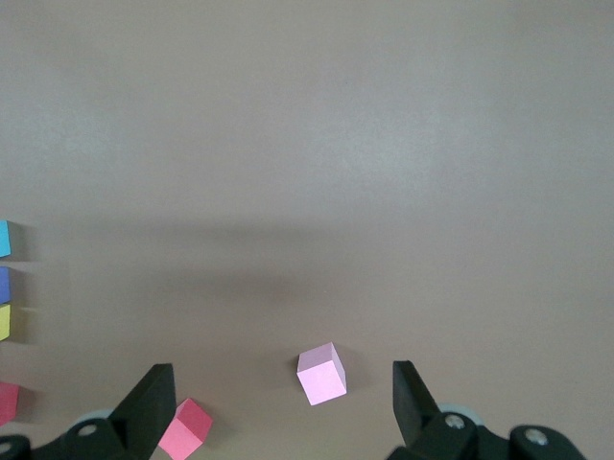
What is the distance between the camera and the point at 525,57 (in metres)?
0.55

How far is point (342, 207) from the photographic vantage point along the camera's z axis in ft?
1.94

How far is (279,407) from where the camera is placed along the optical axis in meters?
0.65

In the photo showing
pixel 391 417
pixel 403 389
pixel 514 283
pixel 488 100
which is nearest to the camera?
pixel 403 389

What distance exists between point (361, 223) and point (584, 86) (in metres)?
0.39

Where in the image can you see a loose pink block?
(321, 373)

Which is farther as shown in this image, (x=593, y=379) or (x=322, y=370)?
(x=593, y=379)

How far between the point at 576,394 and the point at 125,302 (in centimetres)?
77.9

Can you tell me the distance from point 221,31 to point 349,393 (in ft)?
2.05

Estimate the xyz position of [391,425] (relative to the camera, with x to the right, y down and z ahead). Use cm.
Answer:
(14.4, 33.7, 64.1)

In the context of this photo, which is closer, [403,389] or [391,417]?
[403,389]

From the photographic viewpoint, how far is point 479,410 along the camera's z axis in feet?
2.07

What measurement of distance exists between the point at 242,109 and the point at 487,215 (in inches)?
16.54

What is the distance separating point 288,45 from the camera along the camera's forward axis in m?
0.56

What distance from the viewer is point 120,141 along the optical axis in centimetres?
59.3

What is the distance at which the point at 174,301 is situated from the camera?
0.63 m

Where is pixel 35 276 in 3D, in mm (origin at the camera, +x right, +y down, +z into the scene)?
(-471, 77, 631)

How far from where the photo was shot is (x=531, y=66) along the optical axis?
0.55 m
